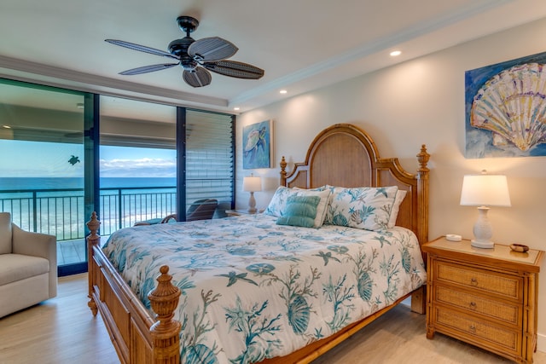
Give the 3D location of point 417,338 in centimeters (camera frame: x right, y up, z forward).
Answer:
(117, -127, 224)

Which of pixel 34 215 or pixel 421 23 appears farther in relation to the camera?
pixel 34 215

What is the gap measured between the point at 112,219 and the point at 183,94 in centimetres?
307

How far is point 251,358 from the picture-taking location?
4.16 ft

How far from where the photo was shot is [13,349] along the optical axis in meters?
2.08

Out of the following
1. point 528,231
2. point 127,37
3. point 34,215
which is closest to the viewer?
point 528,231

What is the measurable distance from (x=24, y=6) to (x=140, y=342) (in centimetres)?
257

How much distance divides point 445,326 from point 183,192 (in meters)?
3.90

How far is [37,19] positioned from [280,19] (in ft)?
6.52

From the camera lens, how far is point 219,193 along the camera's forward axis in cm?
513

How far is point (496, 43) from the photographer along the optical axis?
2283mm

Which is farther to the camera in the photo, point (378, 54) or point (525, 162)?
point (378, 54)

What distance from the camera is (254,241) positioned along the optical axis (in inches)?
84.2

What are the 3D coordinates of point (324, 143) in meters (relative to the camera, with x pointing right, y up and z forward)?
(0.66, 0.49, 3.55)

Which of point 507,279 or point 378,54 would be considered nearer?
point 507,279

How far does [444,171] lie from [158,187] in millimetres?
5466

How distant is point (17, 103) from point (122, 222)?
282 cm

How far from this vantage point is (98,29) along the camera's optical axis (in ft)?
7.95

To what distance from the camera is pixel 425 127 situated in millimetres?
2691

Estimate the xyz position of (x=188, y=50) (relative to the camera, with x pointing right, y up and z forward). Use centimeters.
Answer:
(-63, 98, 206)

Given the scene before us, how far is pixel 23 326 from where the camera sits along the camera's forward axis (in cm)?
240

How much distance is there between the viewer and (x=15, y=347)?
2113mm

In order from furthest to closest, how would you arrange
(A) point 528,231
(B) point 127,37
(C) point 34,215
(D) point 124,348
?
(C) point 34,215 > (B) point 127,37 > (A) point 528,231 > (D) point 124,348
